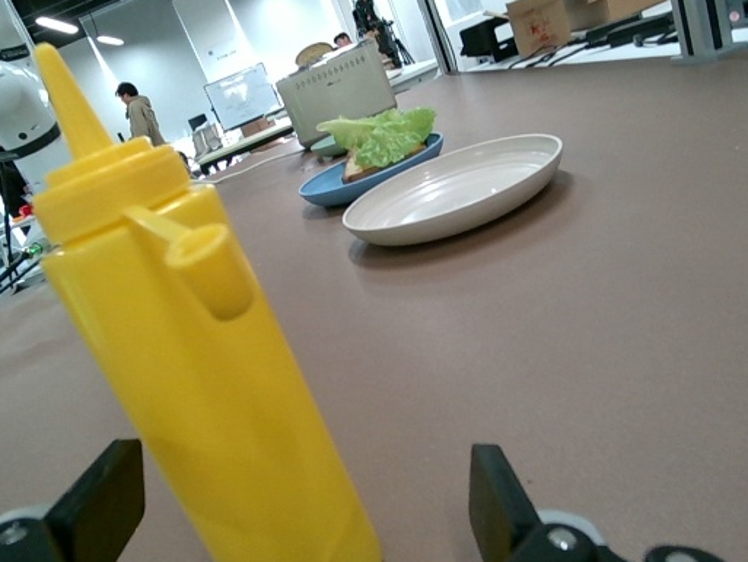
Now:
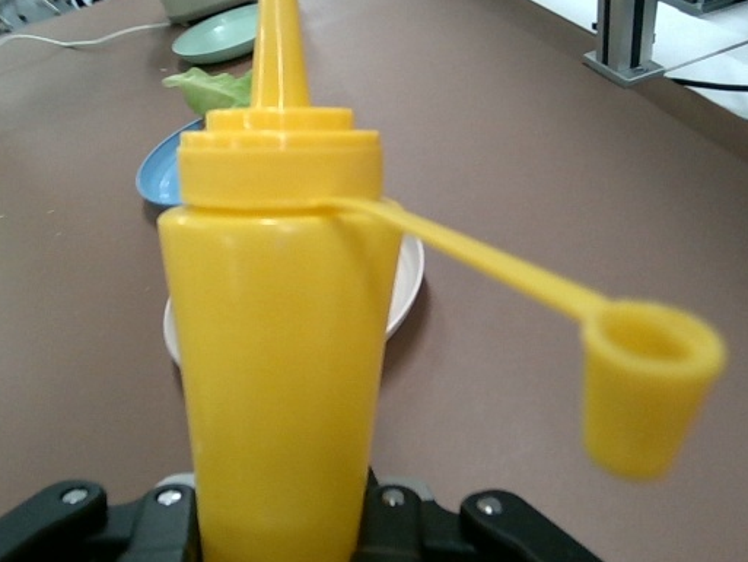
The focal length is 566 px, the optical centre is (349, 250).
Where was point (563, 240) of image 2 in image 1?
[683, 126]
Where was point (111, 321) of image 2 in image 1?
[290, 259]
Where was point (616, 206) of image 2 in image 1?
[726, 103]
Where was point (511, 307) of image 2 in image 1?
[647, 160]
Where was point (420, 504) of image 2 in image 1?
on the gripper
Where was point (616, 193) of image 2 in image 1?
[724, 99]
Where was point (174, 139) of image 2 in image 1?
[324, 174]
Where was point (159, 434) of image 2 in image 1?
[348, 285]
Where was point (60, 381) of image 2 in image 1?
hidden
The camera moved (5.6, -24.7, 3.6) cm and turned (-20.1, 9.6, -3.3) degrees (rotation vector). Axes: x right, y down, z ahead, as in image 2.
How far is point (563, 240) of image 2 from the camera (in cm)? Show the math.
Match in image 1: (683, 126)
Lens distortion: small
Corrected for the turn = (683, 126) rotated by (20.1, -9.6, 3.3) degrees = (614, -68)
Shift in y = -68 - 240 = -308 px
Pixels from centre = -68 - 250 = -318 px
Depth = (focal length * move down - pixels from centre * move ahead) / shift = (566 * (-24.7) - (-318) * 3.6) / (-308) = (-13980.2 - (-1144.8)) / (-308) = -12835.4 / (-308) = 41.7 cm
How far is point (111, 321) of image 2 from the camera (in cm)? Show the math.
Match in image 1: (290, 259)
Lens distortion: small
Corrected for the turn = (290, 259) rotated by (20.1, -9.6, 3.3) degrees = (189, 43)
Shift in y = 43 - 321 = -278 px
Pixels from centre = 43 - 250 = -207 px
Depth = (focal length * move down - pixels from centre * move ahead) / shift = (566 * (-24.7) - (-207) * 3.6) / (-278) = (-13980.2 - (-745.2)) / (-278) = -13235 / (-278) = 47.6 cm
